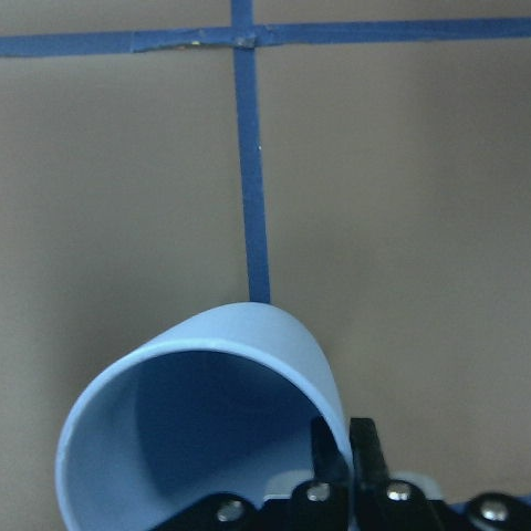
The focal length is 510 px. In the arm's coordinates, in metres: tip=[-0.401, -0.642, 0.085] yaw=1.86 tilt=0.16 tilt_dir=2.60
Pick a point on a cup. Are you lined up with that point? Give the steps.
Cup: pixel (204, 412)
Where the gripper would land: (310, 392)
Offset right in the picture ≈ -0.048 m
Offset up in the picture ≈ -0.006 m
Picture right, in the arm's axes = (cos(yaw), sin(yaw)) = (cos(1.86), sin(1.86)) = (-0.285, 0.958)
Picture up, in the arm's axes = (-sin(yaw), cos(yaw)) = (-0.958, -0.285)
Move = offset right * picture right + offset up * picture up = -0.048 * (-0.285, 0.958) + (-0.006) * (-0.958, -0.285) = (0.019, -0.044) m
New position = tip + move = (-0.401, -0.642) + (0.019, -0.044) = (-0.382, -0.686) m
Length of the move = sqrt(0.019^2 + (-0.044)^2) = 0.048 m
Lined up (within 0.02 m)? 0.048 >= 0.02, so no
